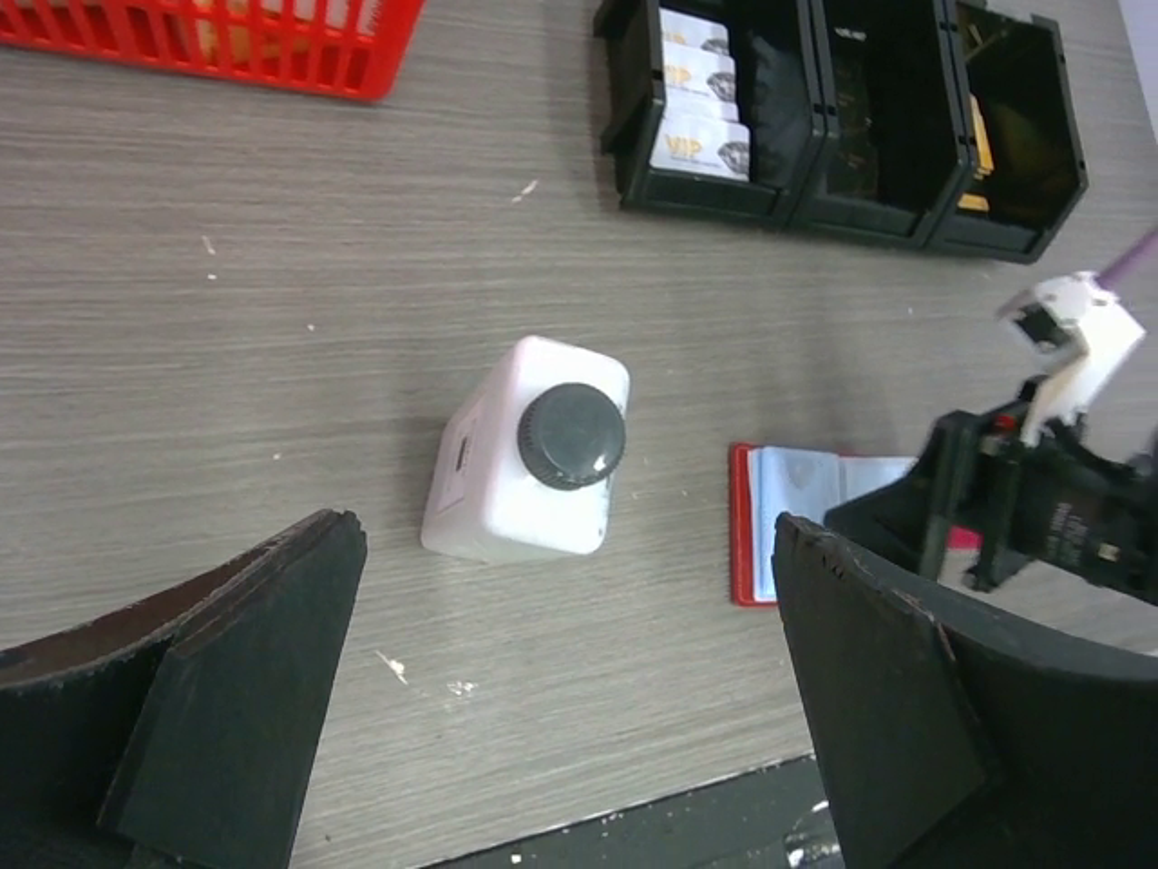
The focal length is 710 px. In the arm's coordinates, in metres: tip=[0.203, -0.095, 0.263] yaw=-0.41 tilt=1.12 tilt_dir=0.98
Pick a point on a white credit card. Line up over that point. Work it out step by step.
White credit card: pixel (693, 143)
Spot straight below the gripper: (411, 565)
Gap right in the image ≈ 0.169 m
Gap up in the image ≈ 0.276 m
Image right, in the arm's axes = (cos(yaw), sin(yaw)) = (cos(-0.41), sin(-0.41)) = (0.917, -0.399)
Image up, in the arm's axes = (-sin(yaw), cos(yaw)) = (0.399, 0.917)
Move = gap right × image right + gap up × image up = 0.169 × (0.917, -0.399) + 0.276 × (0.399, 0.917) = (0.265, 0.186) m
New position = tip + move = (0.203, -0.095) + (0.265, 0.186) = (0.468, 0.091) m
Length of the move = √(0.265² + 0.186²) = 0.324 m
Lined up before the move (within 0.02 m)? 0.324 ≥ 0.02, so no
